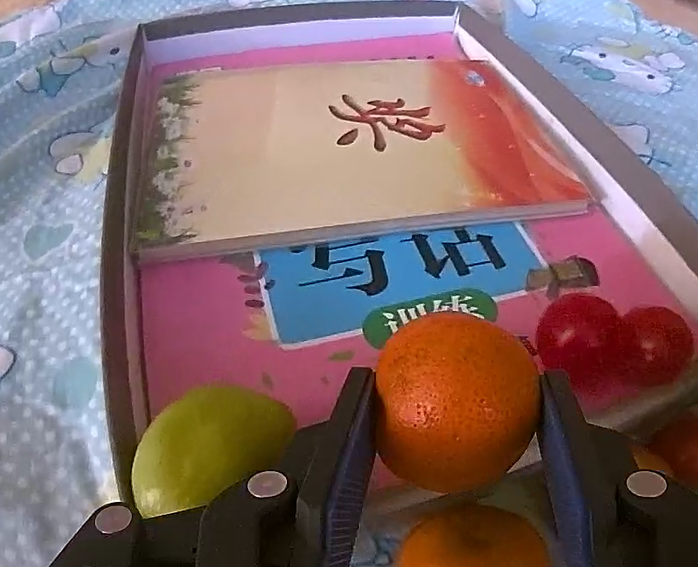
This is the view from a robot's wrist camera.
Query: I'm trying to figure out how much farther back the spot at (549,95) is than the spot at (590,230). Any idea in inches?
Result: 1.7 inches
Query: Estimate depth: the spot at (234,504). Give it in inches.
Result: 3.1 inches
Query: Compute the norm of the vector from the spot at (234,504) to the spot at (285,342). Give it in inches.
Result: 4.1 inches
